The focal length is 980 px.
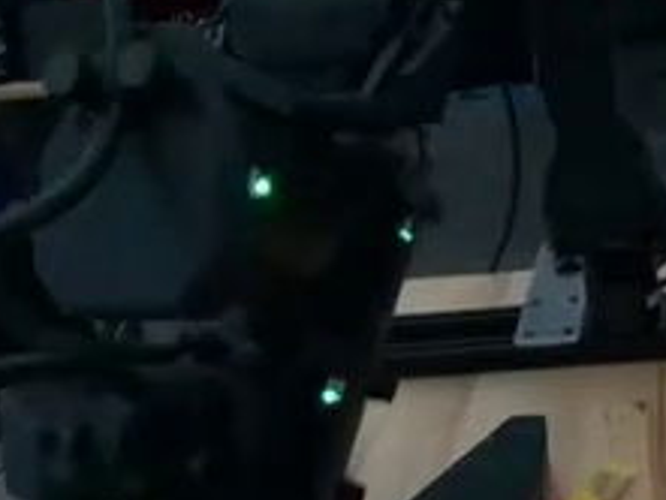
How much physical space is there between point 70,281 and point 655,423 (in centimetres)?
45.2

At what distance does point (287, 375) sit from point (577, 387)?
0.42 meters

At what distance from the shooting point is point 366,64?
317 millimetres

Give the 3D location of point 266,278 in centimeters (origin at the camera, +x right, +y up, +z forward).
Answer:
(-1.7, -0.8, 27.7)

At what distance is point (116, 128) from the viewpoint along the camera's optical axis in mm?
274

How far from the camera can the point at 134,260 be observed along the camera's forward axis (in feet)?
0.88

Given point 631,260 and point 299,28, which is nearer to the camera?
point 299,28

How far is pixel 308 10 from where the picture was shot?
335 mm

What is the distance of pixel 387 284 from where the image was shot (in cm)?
32.4

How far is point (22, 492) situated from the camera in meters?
0.30

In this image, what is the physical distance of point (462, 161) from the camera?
3.85m

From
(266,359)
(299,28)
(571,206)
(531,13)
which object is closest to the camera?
(266,359)

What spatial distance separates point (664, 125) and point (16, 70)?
2.04 m

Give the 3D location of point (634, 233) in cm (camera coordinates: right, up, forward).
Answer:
(21.0, 1.3, 66.2)

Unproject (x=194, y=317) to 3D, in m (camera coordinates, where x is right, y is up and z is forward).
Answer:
(-0.034, -0.018, 0.267)

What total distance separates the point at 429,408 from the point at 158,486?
43.2 centimetres

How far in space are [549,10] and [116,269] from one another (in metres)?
0.38

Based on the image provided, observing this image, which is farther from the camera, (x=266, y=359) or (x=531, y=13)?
(x=531, y=13)

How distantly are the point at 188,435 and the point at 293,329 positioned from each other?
42 millimetres

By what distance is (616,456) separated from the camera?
0.59 meters

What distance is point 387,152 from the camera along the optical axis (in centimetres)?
32.0

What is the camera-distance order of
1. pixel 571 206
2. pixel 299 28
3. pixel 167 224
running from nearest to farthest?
pixel 167 224 → pixel 299 28 → pixel 571 206

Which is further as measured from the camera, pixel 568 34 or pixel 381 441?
pixel 381 441
